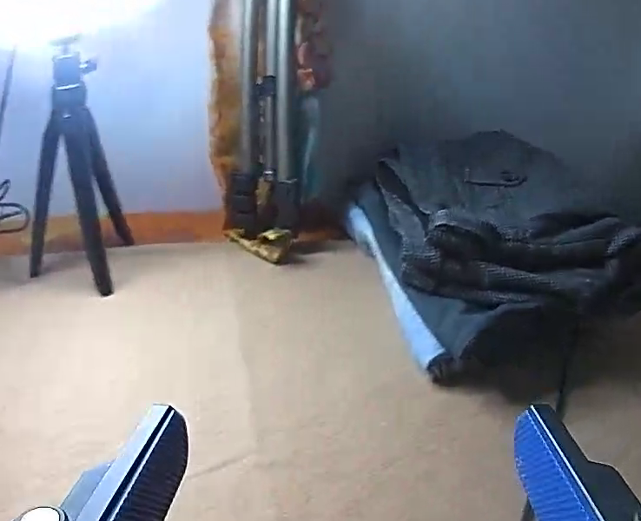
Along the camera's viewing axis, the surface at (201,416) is 33.5 cm out.
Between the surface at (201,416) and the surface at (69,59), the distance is 30.3 cm.
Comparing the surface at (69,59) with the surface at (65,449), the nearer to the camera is the surface at (65,449).
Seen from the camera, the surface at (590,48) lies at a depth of 57.3 cm.
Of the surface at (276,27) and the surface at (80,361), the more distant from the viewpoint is the surface at (276,27).
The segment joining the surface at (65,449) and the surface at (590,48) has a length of 69.1 cm.
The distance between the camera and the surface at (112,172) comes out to 54.5 cm.
